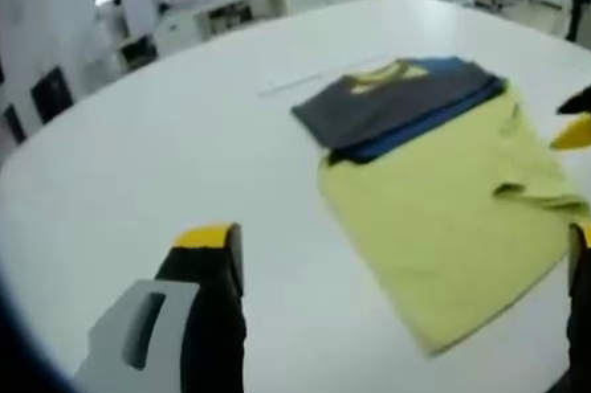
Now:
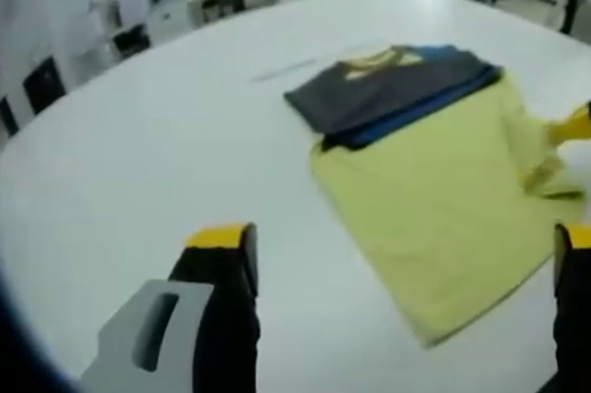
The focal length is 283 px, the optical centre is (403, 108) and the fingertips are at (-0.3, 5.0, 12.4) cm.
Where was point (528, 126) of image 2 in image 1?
[531, 137]
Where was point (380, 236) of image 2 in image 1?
[385, 249]
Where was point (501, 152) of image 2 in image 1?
[504, 165]
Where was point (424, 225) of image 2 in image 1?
[428, 238]
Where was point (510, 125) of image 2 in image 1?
[514, 136]
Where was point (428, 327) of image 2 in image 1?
[431, 337]
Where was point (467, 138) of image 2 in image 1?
[471, 151]
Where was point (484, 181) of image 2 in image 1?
[487, 194]
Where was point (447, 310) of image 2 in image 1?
[449, 320]
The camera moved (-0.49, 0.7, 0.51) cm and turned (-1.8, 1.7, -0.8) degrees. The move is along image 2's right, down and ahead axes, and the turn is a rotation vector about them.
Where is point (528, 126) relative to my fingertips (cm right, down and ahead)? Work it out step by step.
Same point in image 1: (531, 137)
Lens distortion: small
Corrected for the turn = (531, 137) rotated by (1.8, -1.7, 0.8) degrees = (520, 129)
Parallax in x = 520 - 528 = -8 px, too small to triangulate
Depth by eye ≈ 30.0 cm
Right of the camera ≈ 14.3 cm
Down from the camera ≈ 2.1 cm
Offset = (right, down, depth) - fingertips = (14.3, 2.1, 30.0) - (-0.3, 5.0, 12.4) = (14.6, -2.9, 17.6) cm
Between the fingers? no
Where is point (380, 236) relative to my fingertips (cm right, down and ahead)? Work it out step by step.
Same point in image 1: (385, 249)
Lens distortion: too large to triangulate
Depth by eye ≈ 22.8 cm
Right of the camera ≈ -1.9 cm
Down from the camera ≈ 11.2 cm
Offset = (right, down, depth) - fingertips = (-1.9, 11.2, 22.8) - (-0.3, 5.0, 12.4) = (-1.6, 6.2, 10.4) cm
Between the fingers? no
